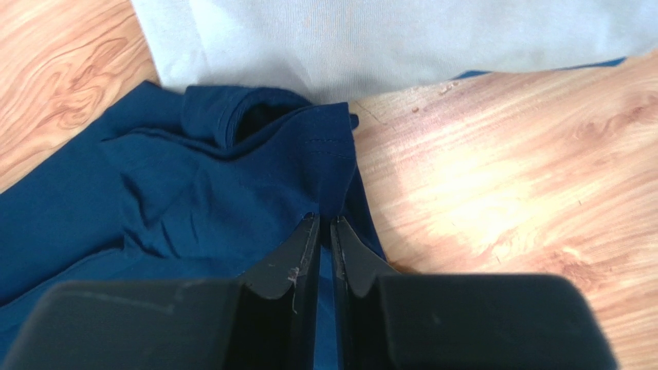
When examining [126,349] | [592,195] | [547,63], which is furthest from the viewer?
[592,195]

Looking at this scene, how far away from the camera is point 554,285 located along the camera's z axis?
0.112 ft

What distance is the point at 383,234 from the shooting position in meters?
0.227

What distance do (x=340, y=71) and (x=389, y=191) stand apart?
0.337 feet

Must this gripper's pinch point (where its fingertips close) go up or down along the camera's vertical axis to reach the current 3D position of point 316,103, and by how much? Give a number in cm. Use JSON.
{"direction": "up", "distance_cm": 5.3}

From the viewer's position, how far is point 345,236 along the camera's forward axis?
0.368 ft

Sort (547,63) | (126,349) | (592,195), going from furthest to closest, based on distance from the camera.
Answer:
1. (592,195)
2. (547,63)
3. (126,349)

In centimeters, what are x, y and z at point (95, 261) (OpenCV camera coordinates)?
(-17.5, 5.9, 25.0)

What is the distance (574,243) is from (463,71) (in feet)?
0.515

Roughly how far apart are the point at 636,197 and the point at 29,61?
390 mm

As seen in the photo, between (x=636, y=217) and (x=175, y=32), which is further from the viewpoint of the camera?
(x=636, y=217)

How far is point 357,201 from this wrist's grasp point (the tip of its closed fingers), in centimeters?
5.8

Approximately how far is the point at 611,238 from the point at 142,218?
0.307 metres

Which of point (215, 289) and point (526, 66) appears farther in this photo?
point (526, 66)

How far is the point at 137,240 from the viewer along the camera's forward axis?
233 mm

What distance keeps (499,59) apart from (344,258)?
10.1 centimetres

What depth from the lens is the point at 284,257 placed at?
0.094 meters

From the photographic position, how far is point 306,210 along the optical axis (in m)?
0.171

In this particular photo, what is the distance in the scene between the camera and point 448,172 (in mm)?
206

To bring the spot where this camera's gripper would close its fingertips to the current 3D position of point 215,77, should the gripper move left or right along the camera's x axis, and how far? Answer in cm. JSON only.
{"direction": "left", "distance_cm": 5.0}

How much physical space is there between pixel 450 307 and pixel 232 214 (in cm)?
18.3

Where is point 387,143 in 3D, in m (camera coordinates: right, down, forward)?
(0.039, -0.025, 0.204)

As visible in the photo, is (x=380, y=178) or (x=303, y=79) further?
(x=380, y=178)

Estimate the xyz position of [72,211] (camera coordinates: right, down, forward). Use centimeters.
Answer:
(-18.8, 2.1, 24.4)

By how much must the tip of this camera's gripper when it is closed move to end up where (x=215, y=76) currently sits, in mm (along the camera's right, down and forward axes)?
(-50, -67, 3)

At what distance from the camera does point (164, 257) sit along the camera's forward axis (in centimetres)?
23.5

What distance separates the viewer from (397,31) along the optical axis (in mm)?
125
